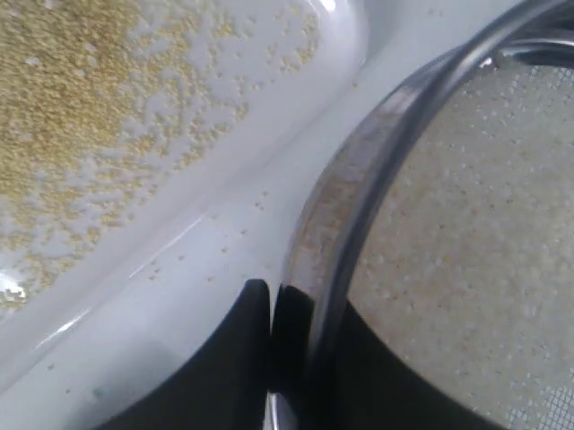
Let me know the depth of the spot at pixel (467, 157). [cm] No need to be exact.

about 14cm

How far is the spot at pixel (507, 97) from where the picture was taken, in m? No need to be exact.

about 0.14m

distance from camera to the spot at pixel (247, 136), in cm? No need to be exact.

about 18cm

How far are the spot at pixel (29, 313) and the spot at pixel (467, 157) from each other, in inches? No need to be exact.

about 7in

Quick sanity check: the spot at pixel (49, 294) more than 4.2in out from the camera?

yep

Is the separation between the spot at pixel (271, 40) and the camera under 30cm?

yep

